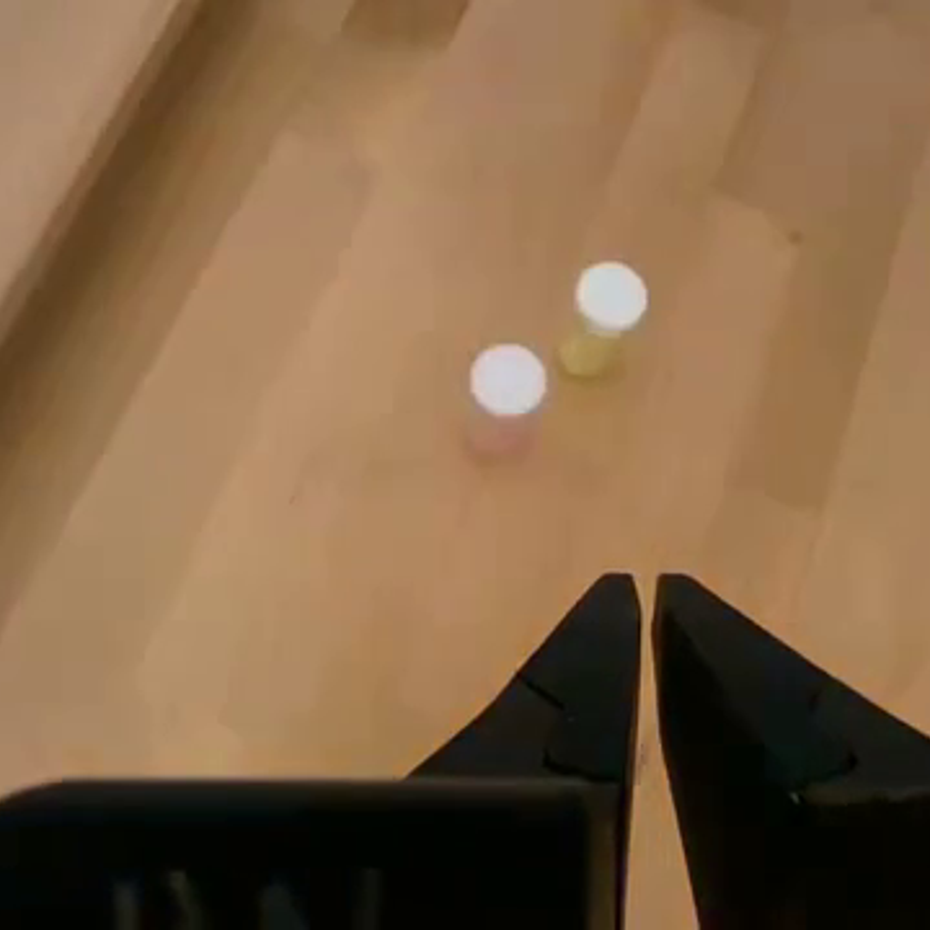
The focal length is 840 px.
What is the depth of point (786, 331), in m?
0.387
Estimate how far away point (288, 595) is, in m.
0.323
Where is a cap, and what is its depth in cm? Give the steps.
Location: (510, 373)
Opposite edges: (508, 344), (508, 417)
Span in the image = 417 - 344 = 73 px
Physical span ≈ 2.6 cm
Depth = focal length · physical span / span in the image = 840 · 2.6 / 73 = 29.9 cm
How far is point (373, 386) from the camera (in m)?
0.347
